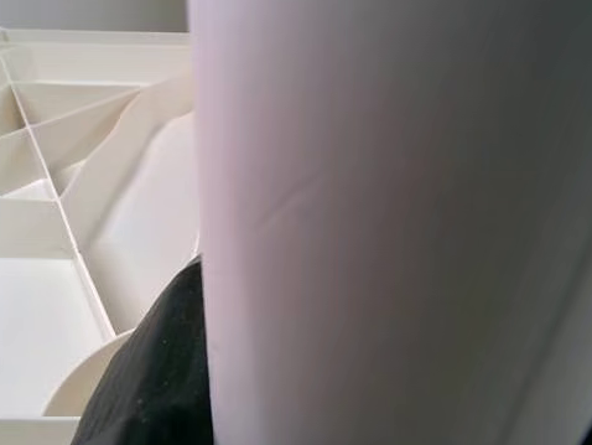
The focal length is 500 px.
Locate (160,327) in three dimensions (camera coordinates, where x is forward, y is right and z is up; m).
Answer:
(0.065, -0.018, -0.014)

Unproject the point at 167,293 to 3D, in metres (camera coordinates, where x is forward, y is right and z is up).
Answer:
(0.072, -0.018, -0.010)

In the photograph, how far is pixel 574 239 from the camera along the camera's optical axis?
0.054 m

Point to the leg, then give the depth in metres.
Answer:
[398, 220], 0.051 metres

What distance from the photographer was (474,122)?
0.047 m

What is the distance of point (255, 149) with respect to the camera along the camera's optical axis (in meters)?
0.055

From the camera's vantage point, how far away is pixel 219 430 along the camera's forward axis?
0.200ft

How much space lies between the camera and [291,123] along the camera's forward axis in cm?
5.2

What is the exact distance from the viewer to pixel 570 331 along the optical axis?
0.200ft

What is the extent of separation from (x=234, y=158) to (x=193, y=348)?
2.5 cm

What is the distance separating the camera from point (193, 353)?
6.3cm

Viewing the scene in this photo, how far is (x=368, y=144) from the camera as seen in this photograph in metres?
0.049

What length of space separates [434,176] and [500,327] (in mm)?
20

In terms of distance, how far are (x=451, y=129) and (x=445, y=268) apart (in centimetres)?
1.5
